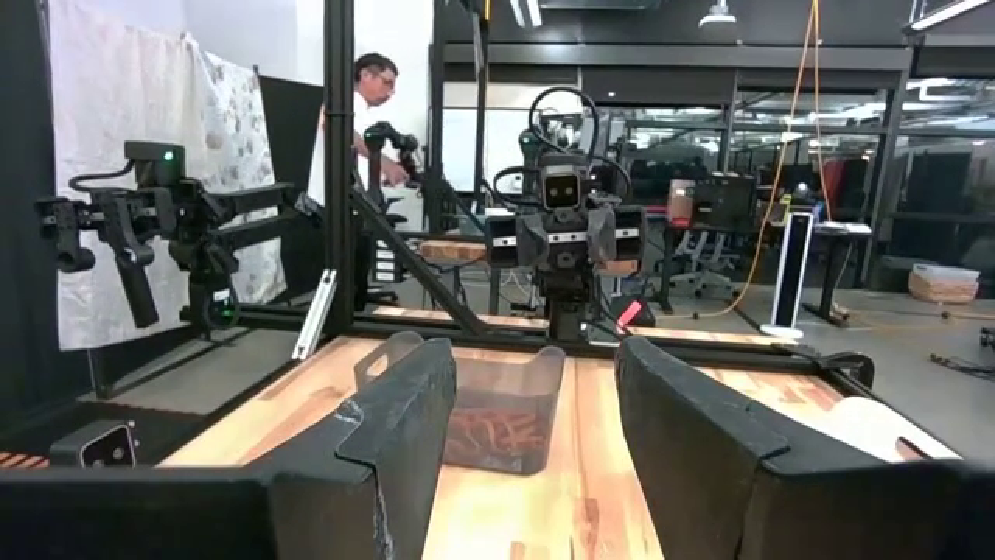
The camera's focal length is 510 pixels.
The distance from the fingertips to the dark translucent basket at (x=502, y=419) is 36.7cm.
